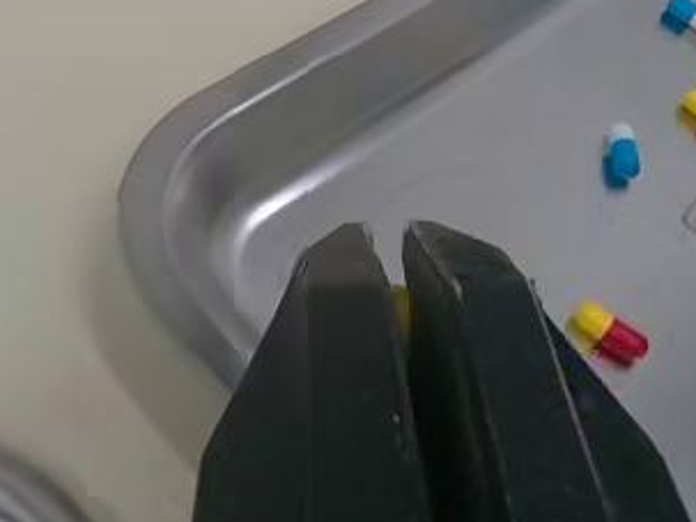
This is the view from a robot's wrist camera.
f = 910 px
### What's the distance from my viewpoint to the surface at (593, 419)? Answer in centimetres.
About 7.1 centimetres

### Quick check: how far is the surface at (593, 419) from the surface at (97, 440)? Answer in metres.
About 0.141 metres

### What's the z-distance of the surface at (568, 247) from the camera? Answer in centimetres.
About 24.6 centimetres

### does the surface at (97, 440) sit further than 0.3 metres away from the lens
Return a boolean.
False

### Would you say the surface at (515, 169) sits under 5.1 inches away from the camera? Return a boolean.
False

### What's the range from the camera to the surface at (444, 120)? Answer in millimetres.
About 263 millimetres

